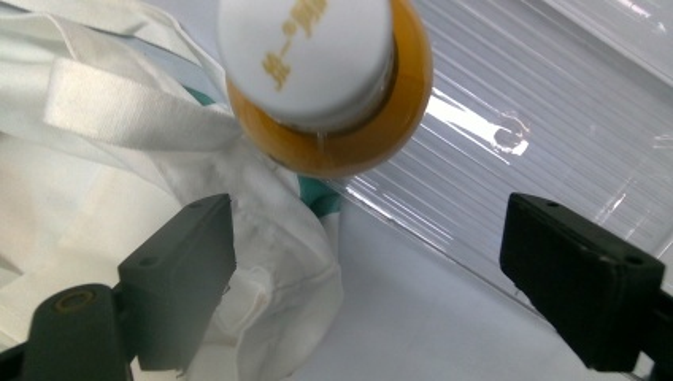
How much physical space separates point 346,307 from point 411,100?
185 mm

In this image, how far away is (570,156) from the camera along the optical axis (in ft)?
0.717

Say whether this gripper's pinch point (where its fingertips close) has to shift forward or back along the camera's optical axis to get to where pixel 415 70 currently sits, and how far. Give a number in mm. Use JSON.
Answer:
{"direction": "back", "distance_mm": 17}

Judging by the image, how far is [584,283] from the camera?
71 mm

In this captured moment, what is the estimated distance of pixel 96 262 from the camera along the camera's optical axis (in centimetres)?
24.9

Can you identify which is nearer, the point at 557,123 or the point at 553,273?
the point at 553,273

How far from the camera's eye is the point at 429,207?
9.06 inches

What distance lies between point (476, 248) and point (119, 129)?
21.3 cm

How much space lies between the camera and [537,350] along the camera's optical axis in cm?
24.1

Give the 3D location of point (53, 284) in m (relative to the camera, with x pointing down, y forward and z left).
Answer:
(0.067, 0.242, 0.200)

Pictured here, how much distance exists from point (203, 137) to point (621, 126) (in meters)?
0.244

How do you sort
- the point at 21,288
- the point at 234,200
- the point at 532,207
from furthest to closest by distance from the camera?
1. the point at 21,288
2. the point at 234,200
3. the point at 532,207

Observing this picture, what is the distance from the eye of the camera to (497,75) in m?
0.213

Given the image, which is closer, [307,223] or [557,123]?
[307,223]

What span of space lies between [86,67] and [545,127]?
0.239 metres

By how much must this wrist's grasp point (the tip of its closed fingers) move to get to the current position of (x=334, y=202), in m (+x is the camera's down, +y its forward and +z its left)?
(0.001, 0.106, 0.010)

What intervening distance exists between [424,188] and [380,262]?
60mm

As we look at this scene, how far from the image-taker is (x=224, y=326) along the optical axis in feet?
0.472

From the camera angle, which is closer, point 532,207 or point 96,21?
point 532,207

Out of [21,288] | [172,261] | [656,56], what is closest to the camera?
[172,261]

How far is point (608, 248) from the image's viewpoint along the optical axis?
6.9 cm

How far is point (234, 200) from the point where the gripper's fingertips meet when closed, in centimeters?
7.8

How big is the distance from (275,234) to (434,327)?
0.147 m

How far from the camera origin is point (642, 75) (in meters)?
0.208

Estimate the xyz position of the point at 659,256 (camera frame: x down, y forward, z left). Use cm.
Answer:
(4.4, 22.5, -21.2)

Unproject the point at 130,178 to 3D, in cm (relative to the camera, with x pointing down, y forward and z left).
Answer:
(-0.8, 23.9, 14.3)

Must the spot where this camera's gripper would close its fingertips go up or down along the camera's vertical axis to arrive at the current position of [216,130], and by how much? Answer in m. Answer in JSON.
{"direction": "up", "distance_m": 0.031}
